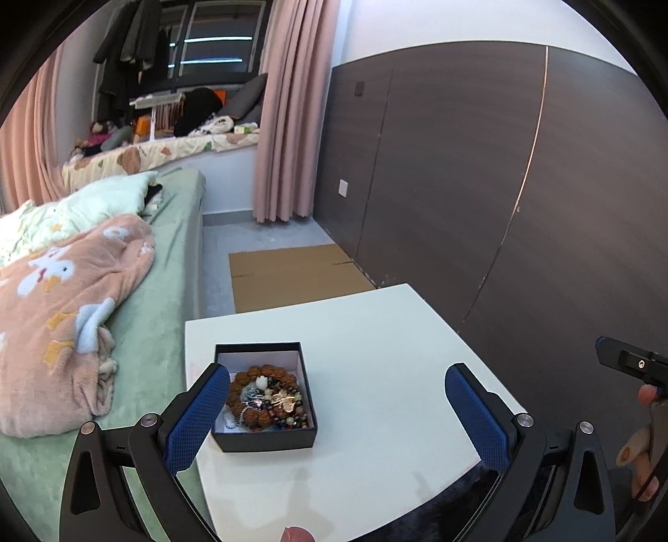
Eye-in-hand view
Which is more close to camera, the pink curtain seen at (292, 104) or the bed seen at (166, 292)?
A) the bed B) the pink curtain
A)

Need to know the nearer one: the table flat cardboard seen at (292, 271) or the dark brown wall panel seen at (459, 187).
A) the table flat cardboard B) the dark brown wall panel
B)

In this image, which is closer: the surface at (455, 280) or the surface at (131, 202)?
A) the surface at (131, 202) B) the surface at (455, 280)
A)

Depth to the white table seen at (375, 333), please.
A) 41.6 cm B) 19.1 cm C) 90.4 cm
A)

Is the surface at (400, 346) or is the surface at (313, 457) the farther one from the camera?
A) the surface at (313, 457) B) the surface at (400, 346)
B)

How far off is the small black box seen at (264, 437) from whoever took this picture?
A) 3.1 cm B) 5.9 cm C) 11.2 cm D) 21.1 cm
D)

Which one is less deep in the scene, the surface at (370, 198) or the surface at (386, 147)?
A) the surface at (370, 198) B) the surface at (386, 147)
B)

